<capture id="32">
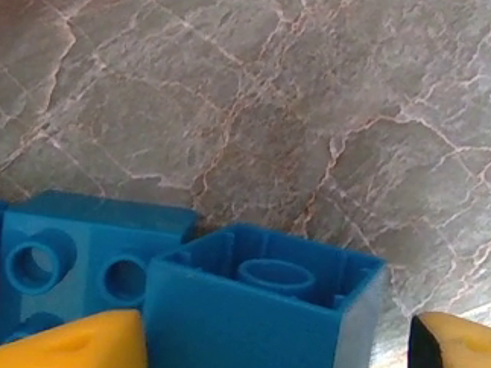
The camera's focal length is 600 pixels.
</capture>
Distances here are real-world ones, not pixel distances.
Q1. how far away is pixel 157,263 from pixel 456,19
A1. approx. 7.4 centimetres

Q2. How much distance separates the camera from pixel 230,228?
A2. approx. 11.4 centimetres

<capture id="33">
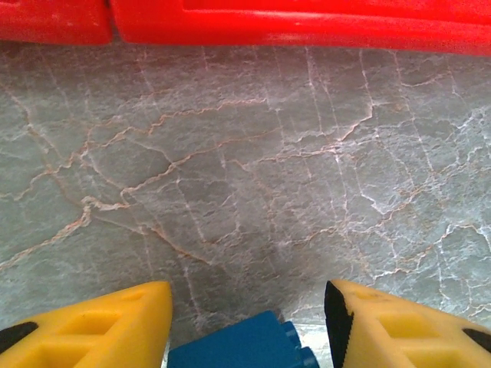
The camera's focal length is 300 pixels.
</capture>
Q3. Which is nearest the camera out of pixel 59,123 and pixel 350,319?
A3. pixel 350,319

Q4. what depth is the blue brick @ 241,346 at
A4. approx. 9.6 centimetres

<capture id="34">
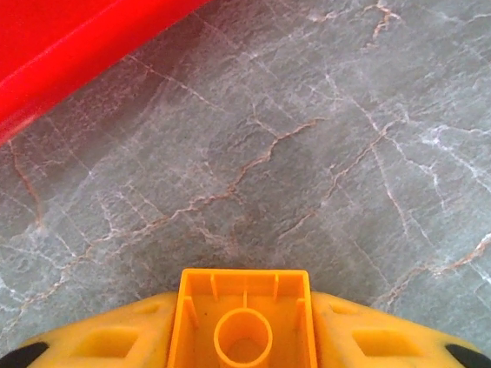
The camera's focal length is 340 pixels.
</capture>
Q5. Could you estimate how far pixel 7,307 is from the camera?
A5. approx. 9.7 centimetres

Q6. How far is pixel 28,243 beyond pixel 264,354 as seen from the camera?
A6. approx. 2.3 centimetres

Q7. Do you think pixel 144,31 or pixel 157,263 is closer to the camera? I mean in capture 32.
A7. pixel 157,263

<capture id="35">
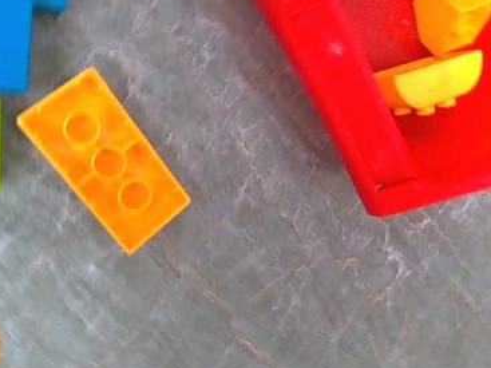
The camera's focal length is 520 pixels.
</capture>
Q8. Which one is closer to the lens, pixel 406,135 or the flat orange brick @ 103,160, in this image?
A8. the flat orange brick @ 103,160

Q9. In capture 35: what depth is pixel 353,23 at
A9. approx. 26.0 centimetres

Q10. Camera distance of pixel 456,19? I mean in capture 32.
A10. approx. 11.3 centimetres

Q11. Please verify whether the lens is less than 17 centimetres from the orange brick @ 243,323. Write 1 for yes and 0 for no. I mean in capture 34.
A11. 1

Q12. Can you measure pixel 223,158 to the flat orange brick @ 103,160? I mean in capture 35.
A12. approx. 6.2 centimetres

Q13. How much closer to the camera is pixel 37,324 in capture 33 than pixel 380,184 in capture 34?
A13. 2.5 centimetres

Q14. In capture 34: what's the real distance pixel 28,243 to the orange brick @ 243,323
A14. approx. 6.5 centimetres

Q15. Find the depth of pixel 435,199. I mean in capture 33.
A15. approx. 12.0 centimetres

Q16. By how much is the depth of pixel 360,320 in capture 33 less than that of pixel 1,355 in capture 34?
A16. 3.2 centimetres

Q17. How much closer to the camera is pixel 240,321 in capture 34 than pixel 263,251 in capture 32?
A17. 3.2 centimetres

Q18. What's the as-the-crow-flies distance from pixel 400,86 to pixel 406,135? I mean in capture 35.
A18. approx. 4.0 centimetres

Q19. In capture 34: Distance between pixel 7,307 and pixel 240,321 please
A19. approx. 7.0 centimetres

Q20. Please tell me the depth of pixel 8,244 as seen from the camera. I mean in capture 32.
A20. approx. 10.7 centimetres

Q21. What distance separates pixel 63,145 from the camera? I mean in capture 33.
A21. approx. 9.5 centimetres

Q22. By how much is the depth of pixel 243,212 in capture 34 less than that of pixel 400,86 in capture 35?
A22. 14.6 centimetres

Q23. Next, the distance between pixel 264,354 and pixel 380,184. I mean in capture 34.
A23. approx. 5.2 centimetres

